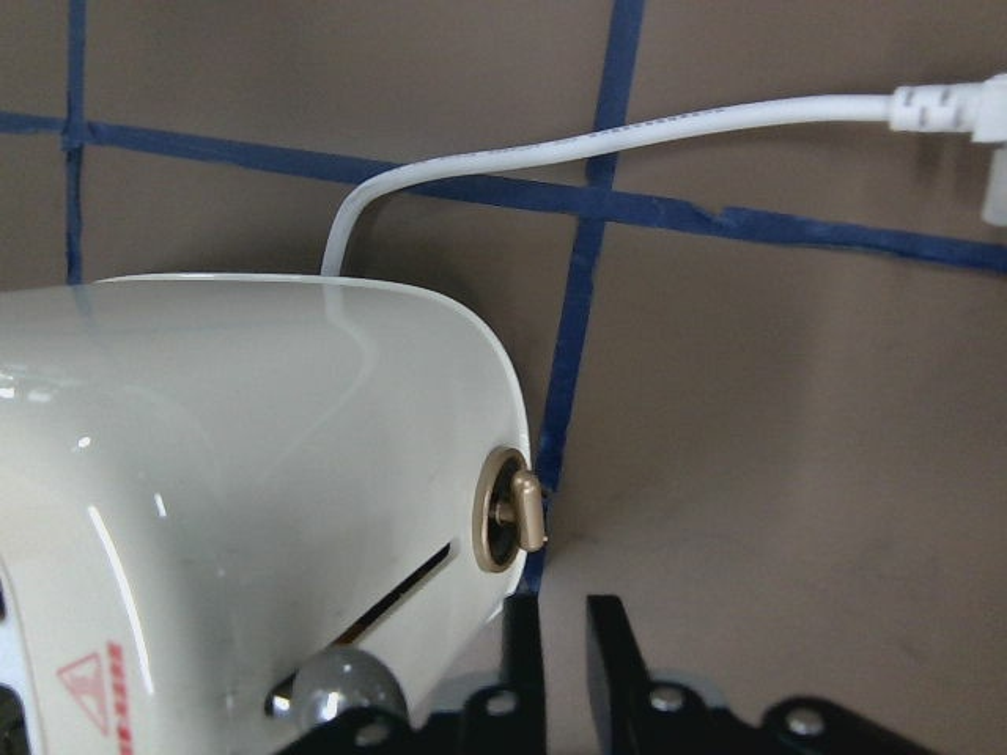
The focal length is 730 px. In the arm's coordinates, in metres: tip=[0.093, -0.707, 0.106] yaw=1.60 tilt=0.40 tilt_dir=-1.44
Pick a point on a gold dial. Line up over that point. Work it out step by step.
Gold dial: at (513, 529)
Where the gripper would land: (659, 505)
Offset right in the picture ≈ -0.036 m
Offset up in the picture ≈ 0.002 m
Picture right, in the arm's axes = (cos(yaw), sin(yaw)) = (cos(1.60), sin(1.60)) = (-0.029, 1.000)
Picture up, in the arm's axes = (-sin(yaw), cos(yaw)) = (-1.000, -0.029)
Move = offset right × picture right + offset up × picture up = -0.036 × (-0.029, 1.000) + 0.002 × (-1.000, -0.029) = (-0.001, -0.036) m
Goal = tip + move = (0.093, -0.707) + (-0.001, -0.036) = (0.092, -0.743) m
Length of the move = √((-0.001)² + (-0.036)²) = 0.036 m
Already lined up (within 0.02 m)? 0.036 ≥ 0.02, so no
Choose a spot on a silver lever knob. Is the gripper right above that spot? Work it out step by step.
Silver lever knob: at (340, 678)
Where the gripper would land: (659, 505)
Offset right in the picture ≈ -0.028 m
Offset up in the picture ≈ 0.010 m (measured in the arm's xy plane; from this camera angle, the point appears below the landing spot)
Picture right, in the arm's axes = (cos(yaw), sin(yaw)) = (cos(1.60), sin(1.60)) = (-0.029, 1.000)
Picture up, in the arm's axes = (-sin(yaw), cos(yaw)) = (-1.000, -0.029)
Move = offset right × picture right + offset up × picture up = -0.028 × (-0.029, 1.000) + 0.010 × (-1.000, -0.029) = (-0.009, -0.028) m
Goal = tip + move = (0.093, -0.707) + (-0.009, -0.028) = (0.084, -0.735) m
Length of the move = √((-0.009)² + (-0.028)²) = 0.029 m
Lined up (within 0.02 m)? 0.029 ≥ 0.02, so no
